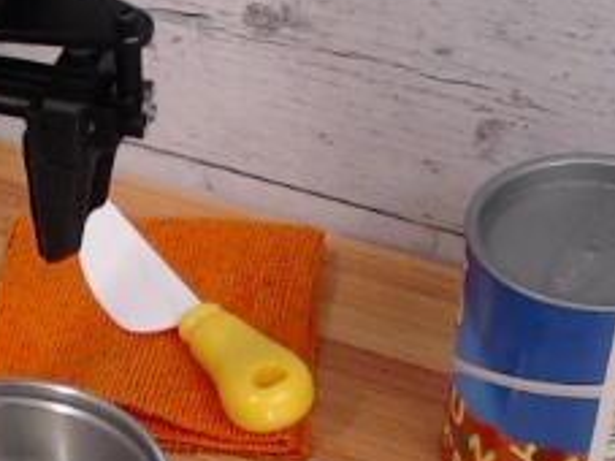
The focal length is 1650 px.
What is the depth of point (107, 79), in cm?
38.8
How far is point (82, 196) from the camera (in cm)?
39.7
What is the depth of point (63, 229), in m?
0.406
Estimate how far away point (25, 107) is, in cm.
39.2
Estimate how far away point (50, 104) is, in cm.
37.8
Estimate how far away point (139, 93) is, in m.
0.384
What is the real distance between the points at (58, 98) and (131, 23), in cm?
2.4
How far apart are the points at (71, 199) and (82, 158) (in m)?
0.013
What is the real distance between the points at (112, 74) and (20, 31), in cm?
2.8
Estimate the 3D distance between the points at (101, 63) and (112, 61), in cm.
0.8
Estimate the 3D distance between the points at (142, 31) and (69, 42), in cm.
1.7
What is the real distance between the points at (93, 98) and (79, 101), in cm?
0.5
